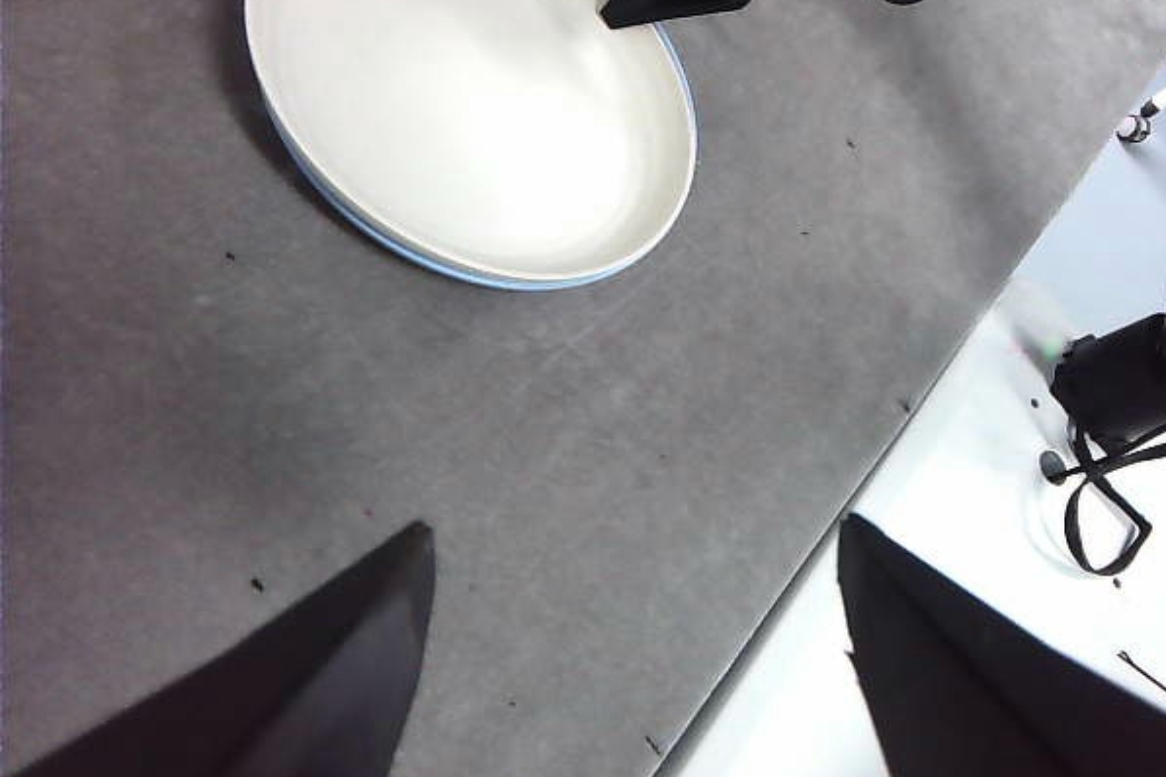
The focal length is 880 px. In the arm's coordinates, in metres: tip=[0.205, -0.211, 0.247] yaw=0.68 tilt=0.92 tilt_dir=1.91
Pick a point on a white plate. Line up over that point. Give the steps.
White plate: pixel (504, 139)
Going straight down, the gripper lands at: (383, 700)
Offset right in the picture ≈ 0.021 m
Offset up in the picture ≈ 0.240 m
Picture right, in the arm's axes = (cos(yaw), sin(yaw)) = (cos(0.68), sin(0.68)) = (0.778, 0.629)
Picture up, in the arm's axes = (-sin(yaw), cos(yaw)) = (-0.629, 0.778)
Move = offset right · picture right + offset up · picture up = 0.021 · (0.778, 0.629) + 0.240 · (-0.629, 0.778) = (-0.135, 0.200) m
New position = tip + move = (0.205, -0.211) + (-0.135, 0.200) = (0.070, -0.011) m
Length of the move = √((-0.135)² + 0.200²) = 0.241 m
Already lined up (within 0.02 m)? 0.241 ≥ 0.02, so no
